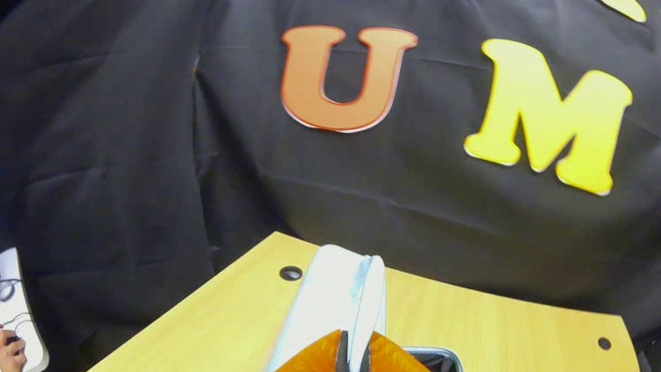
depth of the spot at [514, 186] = 49.5 centimetres
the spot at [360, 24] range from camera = 55.2 centimetres
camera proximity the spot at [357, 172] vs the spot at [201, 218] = The spot at [357, 172]
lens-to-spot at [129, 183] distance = 64.0 centimetres
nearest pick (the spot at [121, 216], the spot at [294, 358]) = The spot at [294, 358]
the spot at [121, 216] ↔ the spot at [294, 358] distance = 79.2 centimetres
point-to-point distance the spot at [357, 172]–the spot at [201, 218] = 50.1 centimetres
